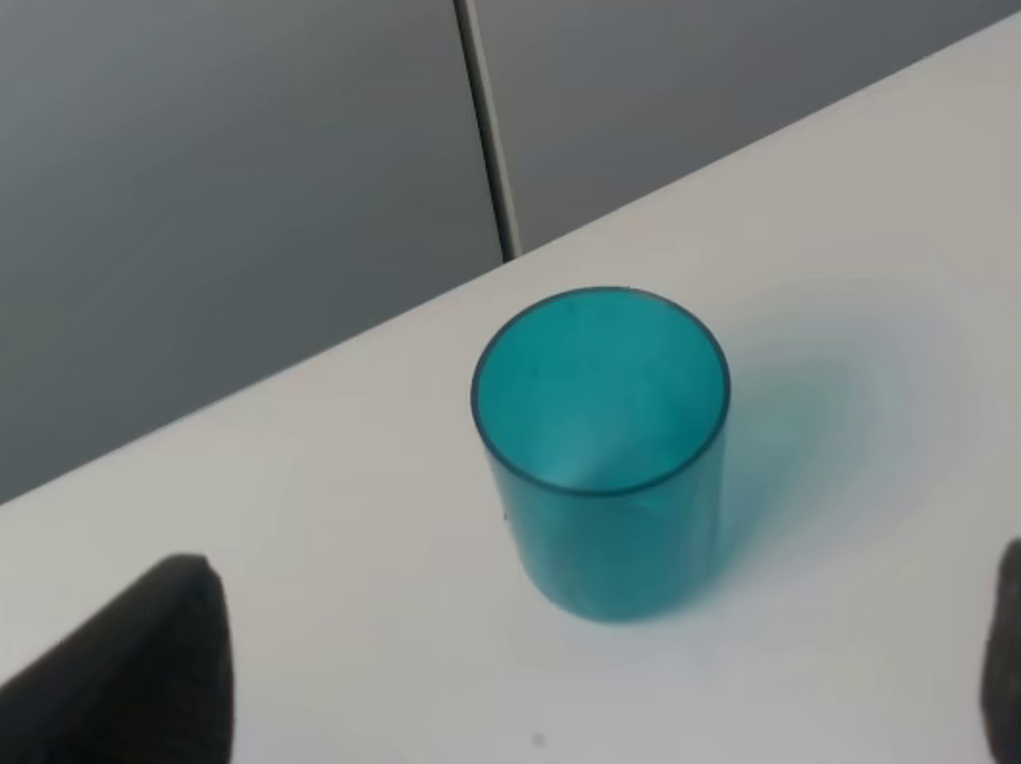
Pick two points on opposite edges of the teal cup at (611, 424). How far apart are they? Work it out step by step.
Actual size ≈ 10.0 cm
Edges: (568, 293), (672, 606)
Size in pixels = √((672 − 568)² + (606 − 293)²) = 330 px
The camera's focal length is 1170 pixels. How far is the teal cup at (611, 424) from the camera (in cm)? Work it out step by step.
Depth = focal length × actual size / size in pixels = 1170 × 10.0 / 330 = 35.5 cm
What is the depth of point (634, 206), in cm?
47.4
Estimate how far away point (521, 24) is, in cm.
58.3
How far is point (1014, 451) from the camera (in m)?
0.39
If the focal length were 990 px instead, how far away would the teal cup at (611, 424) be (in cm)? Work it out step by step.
Depth = focal length × actual size / size in pixels = 990 × 10.0 / 330 = 30.0 cm
